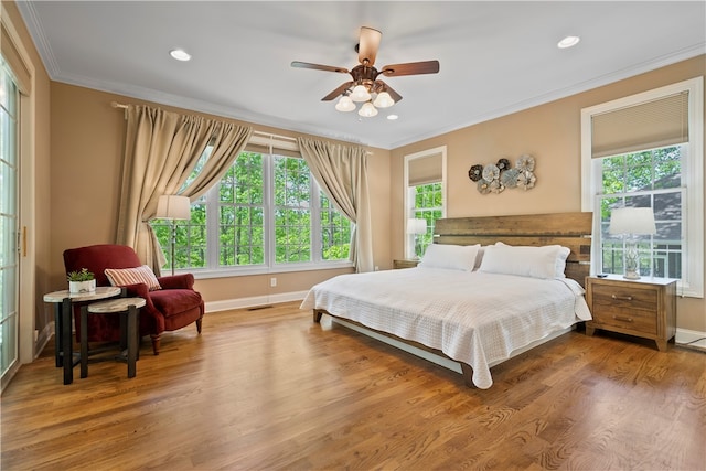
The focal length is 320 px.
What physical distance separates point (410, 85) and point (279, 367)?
3.22 metres

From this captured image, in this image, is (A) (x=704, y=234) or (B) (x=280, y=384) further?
(A) (x=704, y=234)

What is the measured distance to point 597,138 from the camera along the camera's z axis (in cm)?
361

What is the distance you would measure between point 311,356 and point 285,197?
2842mm

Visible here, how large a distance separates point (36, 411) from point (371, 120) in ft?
15.0

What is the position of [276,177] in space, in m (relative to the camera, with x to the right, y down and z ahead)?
(-1.17, -0.90, 4.95)

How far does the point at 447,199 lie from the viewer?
5160 millimetres

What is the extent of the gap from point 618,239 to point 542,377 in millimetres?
2187

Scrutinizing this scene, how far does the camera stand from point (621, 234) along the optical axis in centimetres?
319

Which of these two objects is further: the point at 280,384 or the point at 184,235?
the point at 184,235

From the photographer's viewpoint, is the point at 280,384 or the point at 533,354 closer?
the point at 280,384

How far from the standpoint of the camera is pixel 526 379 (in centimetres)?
236

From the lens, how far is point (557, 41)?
2.83 m

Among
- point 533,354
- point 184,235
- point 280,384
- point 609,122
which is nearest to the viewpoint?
point 280,384

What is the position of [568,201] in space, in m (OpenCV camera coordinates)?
(2.55, -0.40, 3.82)

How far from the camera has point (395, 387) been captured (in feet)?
7.43

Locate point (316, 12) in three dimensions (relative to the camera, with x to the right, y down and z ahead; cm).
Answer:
(-28, -168, 244)

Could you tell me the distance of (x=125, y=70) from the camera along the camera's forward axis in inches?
131

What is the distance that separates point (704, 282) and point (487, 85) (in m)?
2.83

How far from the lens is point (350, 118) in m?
4.74

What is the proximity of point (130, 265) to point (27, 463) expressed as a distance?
6.82 feet

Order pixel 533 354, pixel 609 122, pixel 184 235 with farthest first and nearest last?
1. pixel 184 235
2. pixel 609 122
3. pixel 533 354

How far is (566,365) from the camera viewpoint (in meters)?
2.60
